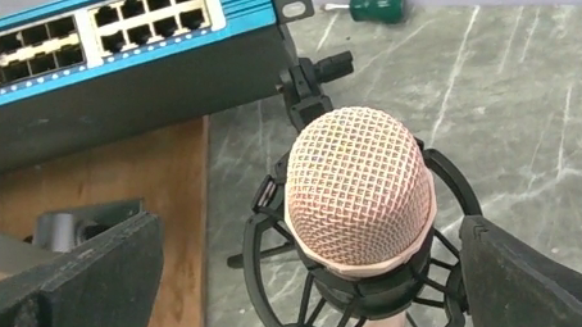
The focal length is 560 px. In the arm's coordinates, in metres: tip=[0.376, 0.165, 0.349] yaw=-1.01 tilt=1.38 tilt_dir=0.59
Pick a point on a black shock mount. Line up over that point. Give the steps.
Black shock mount: at (254, 277)
Where the gripper would land: (325, 259)
Gap right in the image ≈ -0.035 m
Gap up in the image ≈ 0.008 m (measured in the arm's xy plane; from this camera angle, the point appears below the landing spot)
Image right, in the arm's axes = (cos(yaw), sin(yaw)) = (cos(-1.01), sin(-1.01)) = (0.532, -0.847)
Image up, in the arm's axes = (-sin(yaw), cos(yaw)) = (0.847, 0.532)
Move = gap right × image right + gap up × image up = -0.035 × (0.532, -0.847) + 0.008 × (0.847, 0.532) = (-0.012, 0.034) m
New position = tip + move = (0.376, 0.165) + (-0.012, 0.034) = (0.364, 0.199) m
Distance to move = √((-0.012)² + 0.034²) = 0.036 m
Lined up to begin with (within 0.02 m)? 0.036 ≥ 0.02, so no
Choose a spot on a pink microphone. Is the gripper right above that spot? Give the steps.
Pink microphone: at (359, 191)
Where the gripper would land: (325, 259)
Gap right in the image ≈ 0.014 m
Gap up in the image ≈ 0.011 m
Image right, in the arm's axes = (cos(yaw), sin(yaw)) = (cos(-1.01), sin(-1.01)) = (0.532, -0.847)
Image up, in the arm's axes = (-sin(yaw), cos(yaw)) = (0.847, 0.532)
Move = gap right × image right + gap up × image up = 0.014 × (0.532, -0.847) + 0.011 × (0.847, 0.532) = (0.017, -0.006) m
New position = tip + move = (0.376, 0.165) + (0.017, -0.006) = (0.393, 0.159) m
Distance to move = √(0.017² + (-0.006)²) = 0.018 m
Lined up (within 0.02 m)? 0.018 < 0.02, so yes
